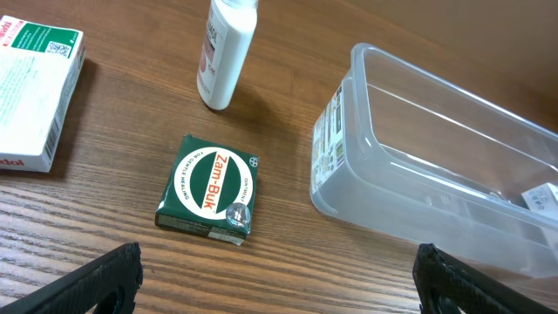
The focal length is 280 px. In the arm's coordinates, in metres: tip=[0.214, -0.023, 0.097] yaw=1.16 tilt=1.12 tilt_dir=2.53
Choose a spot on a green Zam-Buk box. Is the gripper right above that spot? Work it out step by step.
Green Zam-Buk box: at (211, 189)
Where the gripper would land: (212, 304)
Offset right in the picture ≈ -0.015 m
Offset up in the picture ≈ 0.067 m
Picture right, in the arm's axes = (cos(yaw), sin(yaw)) = (cos(1.16), sin(1.16)) = (0.399, 0.917)
Picture up, in the arm's axes = (-sin(yaw), cos(yaw)) = (-0.917, 0.399)
Move = offset right * picture right + offset up * picture up = -0.015 * (0.399, 0.917) + 0.067 * (-0.917, 0.399) = (-0.067, 0.013) m
Goal = tip + move = (0.214, -0.023) + (-0.067, 0.013) = (0.147, -0.010) m
Length of the move = sqrt((-0.067)^2 + 0.013^2) = 0.068 m
Lined up (within 0.02 m)? 0.068 >= 0.02, so no
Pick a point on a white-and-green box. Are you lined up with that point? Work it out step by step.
White-and-green box: at (36, 87)
Where the gripper would land: (212, 304)
Offset right in the picture ≈ -0.141 m
Offset up in the picture ≈ 0.119 m
Picture right, in the arm's axes = (cos(yaw), sin(yaw)) = (cos(1.16), sin(1.16)) = (0.399, 0.917)
Picture up, in the arm's axes = (-sin(yaw), cos(yaw)) = (-0.917, 0.399)
Move = offset right * picture right + offset up * picture up = -0.141 * (0.399, 0.917) + 0.119 * (-0.917, 0.399) = (-0.165, -0.082) m
Goal = tip + move = (0.214, -0.023) + (-0.165, -0.082) = (0.049, -0.105) m
Length of the move = sqrt((-0.165)^2 + (-0.082)^2) = 0.184 m
Lined up (within 0.02 m)? 0.184 >= 0.02, so no
